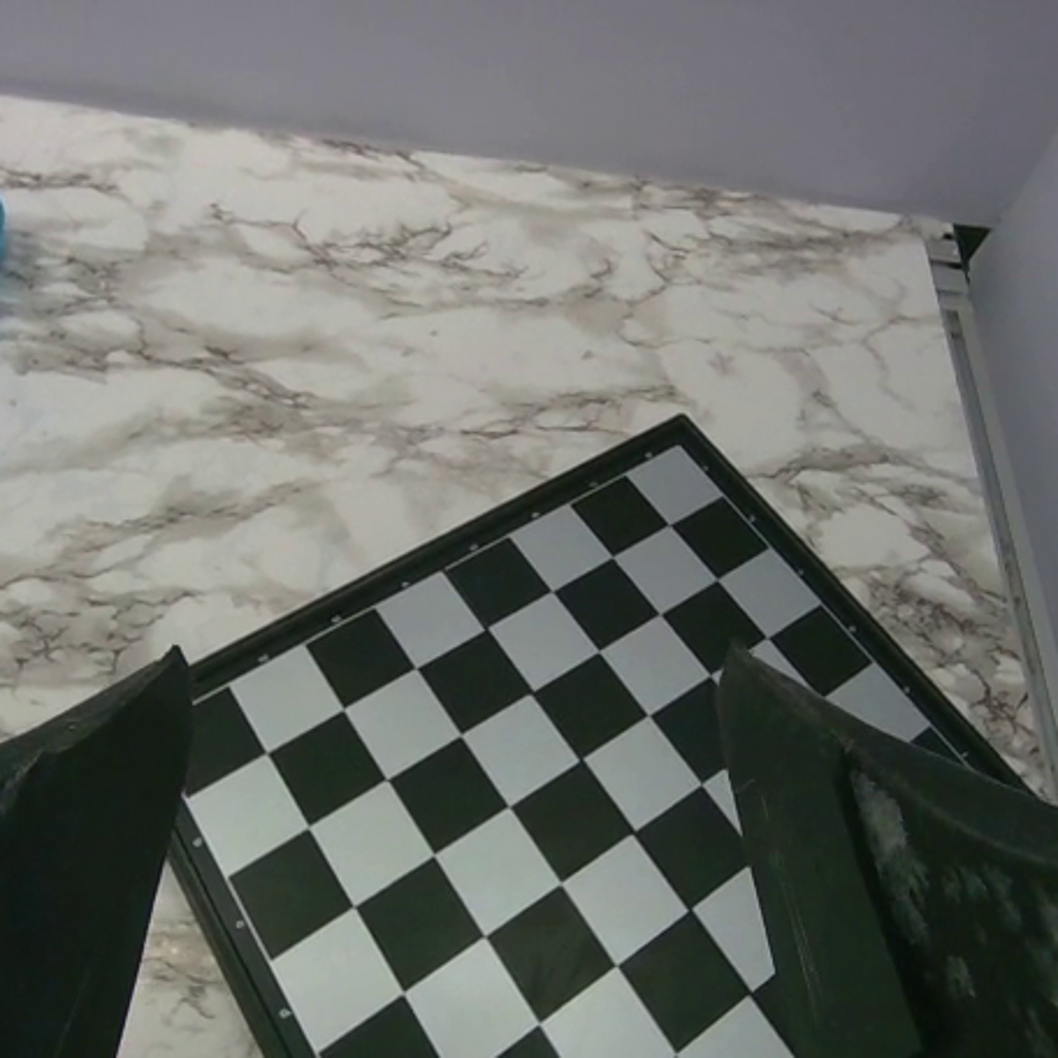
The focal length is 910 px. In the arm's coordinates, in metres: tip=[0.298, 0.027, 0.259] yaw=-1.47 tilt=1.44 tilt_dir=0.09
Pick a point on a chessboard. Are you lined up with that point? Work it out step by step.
Chessboard: pixel (458, 852)
Spot straight below the gripper: (429, 941)
Gap right in the picture ≈ 0.010 m
Gap up in the picture ≈ 0.033 m
Picture right, in the arm's axes = (cos(yaw), sin(yaw)) = (cos(-1.47), sin(-1.47)) = (0.101, -0.995)
Picture up, in the arm's axes = (-sin(yaw), cos(yaw)) = (0.995, 0.101)
Move = gap right × picture right + gap up × picture up = 0.010 × (0.101, -0.995) + 0.033 × (0.995, 0.101) = (0.034, -0.007) m
New position = tip + move = (0.298, 0.027) + (0.034, -0.007) = (0.332, 0.020) m
Distance to move = √(0.034² + (-0.007)²) = 0.035 m
Lined up (within 0.02 m)? 0.035 ≥ 0.02, so no
